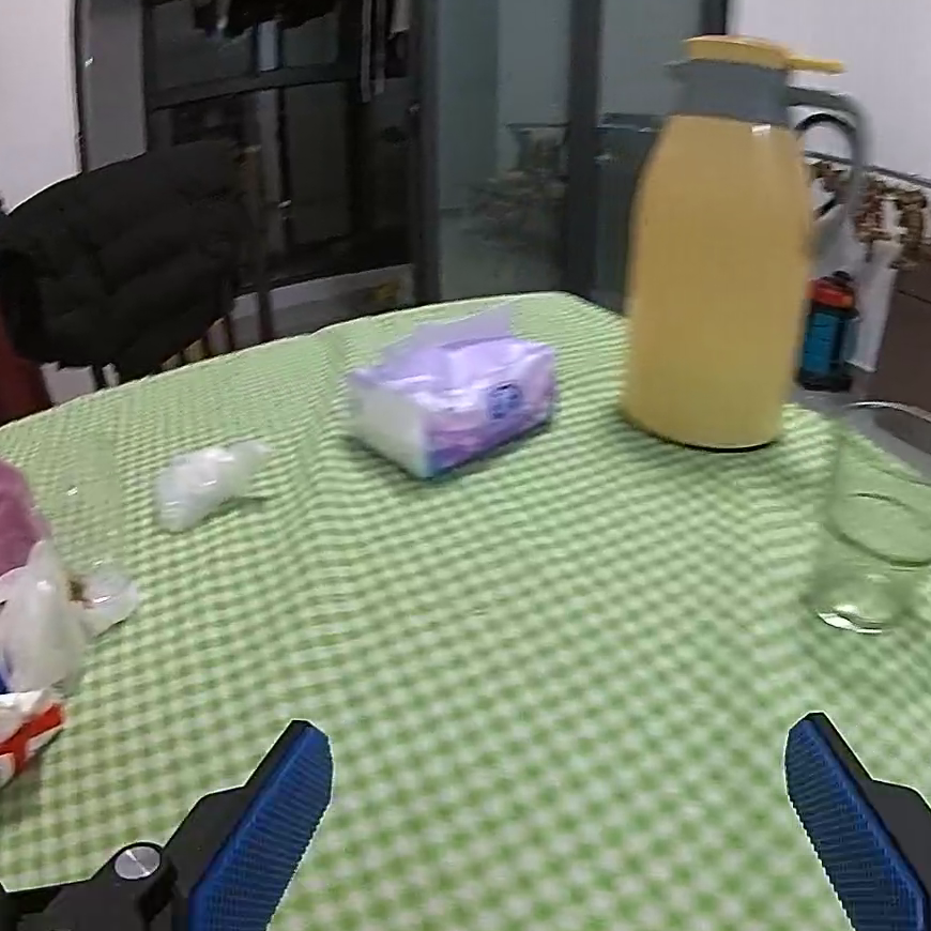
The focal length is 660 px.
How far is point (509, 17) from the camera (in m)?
1.684
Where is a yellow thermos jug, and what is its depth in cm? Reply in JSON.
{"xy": [722, 219], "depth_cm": 40.4}
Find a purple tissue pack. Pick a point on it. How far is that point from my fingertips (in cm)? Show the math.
Where the fingertips would meet: pixel (564, 731), depth ~ 12.9 cm
Purple tissue pack: pixel (455, 388), depth ~ 43.4 cm
Forward = object depth - fingertip depth = 43.4 - 12.9 = 30.5 cm
Right of the fingertips ~ -7.1 cm
Down from the fingertips ~ -14.4 cm
Straight-line distance = sqrt(forward**2 + right**2 + down**2) = sqrt(30.5**2 + (-7.1)**2 + (-14.4)**2) = 34.5 cm
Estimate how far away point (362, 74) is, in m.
2.550
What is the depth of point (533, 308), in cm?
78.2
